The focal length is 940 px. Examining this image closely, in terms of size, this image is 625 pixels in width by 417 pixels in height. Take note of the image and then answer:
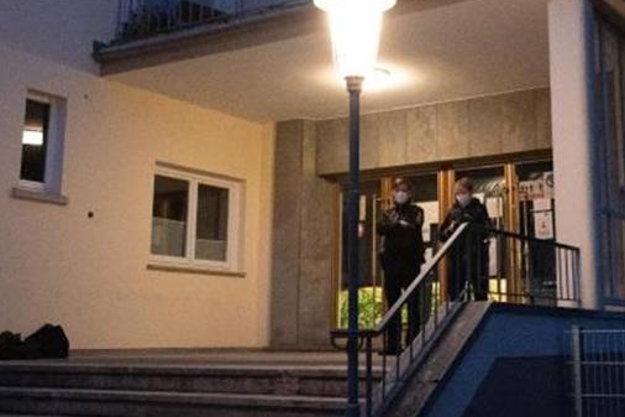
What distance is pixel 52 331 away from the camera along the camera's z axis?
9443 millimetres

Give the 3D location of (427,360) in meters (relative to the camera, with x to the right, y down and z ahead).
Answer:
(0.70, 0.91, 5.70)

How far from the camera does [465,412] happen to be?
564 cm

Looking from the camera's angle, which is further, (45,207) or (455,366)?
(45,207)

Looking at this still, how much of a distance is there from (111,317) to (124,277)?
0.45 m

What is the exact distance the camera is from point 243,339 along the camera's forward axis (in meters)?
12.3

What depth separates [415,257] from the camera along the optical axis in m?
8.38

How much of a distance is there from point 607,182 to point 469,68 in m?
2.48

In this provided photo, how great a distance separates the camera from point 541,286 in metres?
8.27

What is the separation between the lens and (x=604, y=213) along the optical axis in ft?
25.6

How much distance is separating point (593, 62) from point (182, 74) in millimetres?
4667

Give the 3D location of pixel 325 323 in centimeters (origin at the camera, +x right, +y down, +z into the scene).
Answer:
(17, 142, 1189)

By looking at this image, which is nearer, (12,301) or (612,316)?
(612,316)

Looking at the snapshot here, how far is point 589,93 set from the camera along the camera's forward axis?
7620mm

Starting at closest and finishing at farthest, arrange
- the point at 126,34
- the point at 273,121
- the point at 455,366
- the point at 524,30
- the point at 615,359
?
1. the point at 455,366
2. the point at 615,359
3. the point at 524,30
4. the point at 126,34
5. the point at 273,121

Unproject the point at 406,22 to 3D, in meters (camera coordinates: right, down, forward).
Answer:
(0.89, -1.74, 8.71)

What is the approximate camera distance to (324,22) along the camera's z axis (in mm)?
8832

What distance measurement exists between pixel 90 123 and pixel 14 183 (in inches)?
48.1

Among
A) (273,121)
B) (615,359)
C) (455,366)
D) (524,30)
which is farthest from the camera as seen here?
(273,121)

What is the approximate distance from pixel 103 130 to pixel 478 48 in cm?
421

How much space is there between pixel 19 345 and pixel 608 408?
535 centimetres

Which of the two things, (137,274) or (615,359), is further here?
(137,274)

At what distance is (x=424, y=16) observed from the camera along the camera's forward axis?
8535 mm
